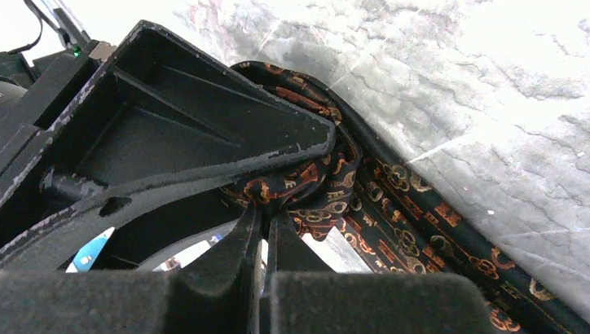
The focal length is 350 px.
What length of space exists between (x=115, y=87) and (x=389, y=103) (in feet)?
0.306

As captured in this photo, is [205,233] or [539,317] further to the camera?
[205,233]

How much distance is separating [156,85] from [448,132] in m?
0.102

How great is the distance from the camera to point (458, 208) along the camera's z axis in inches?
4.83

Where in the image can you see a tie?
(314, 182)

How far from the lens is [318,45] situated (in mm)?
136

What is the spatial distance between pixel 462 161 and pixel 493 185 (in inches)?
0.44

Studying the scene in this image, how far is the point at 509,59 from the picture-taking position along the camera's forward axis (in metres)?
0.089

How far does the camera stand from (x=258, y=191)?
5.00 inches

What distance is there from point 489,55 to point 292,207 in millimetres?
82

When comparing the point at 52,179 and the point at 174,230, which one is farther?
the point at 174,230

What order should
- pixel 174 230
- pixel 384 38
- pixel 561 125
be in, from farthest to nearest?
pixel 174 230 > pixel 384 38 > pixel 561 125

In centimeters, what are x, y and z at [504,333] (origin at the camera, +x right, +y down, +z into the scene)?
(7.0, 5.6, 12.0)

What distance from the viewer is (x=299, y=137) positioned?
12.8 centimetres

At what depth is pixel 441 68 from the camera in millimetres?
103

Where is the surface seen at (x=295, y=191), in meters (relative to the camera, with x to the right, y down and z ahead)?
(0.000, 0.009, 0.127)

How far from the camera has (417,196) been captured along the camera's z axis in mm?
131

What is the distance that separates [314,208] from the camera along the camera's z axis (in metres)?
0.139
